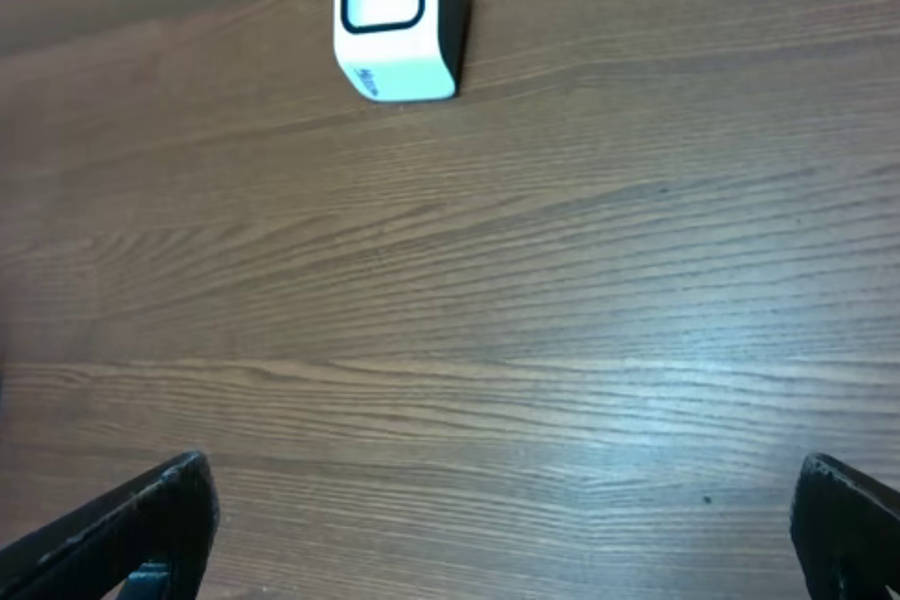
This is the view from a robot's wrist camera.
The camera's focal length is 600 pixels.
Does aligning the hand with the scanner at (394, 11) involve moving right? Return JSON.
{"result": false}
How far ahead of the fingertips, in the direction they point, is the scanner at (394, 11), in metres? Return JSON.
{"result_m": 0.403}
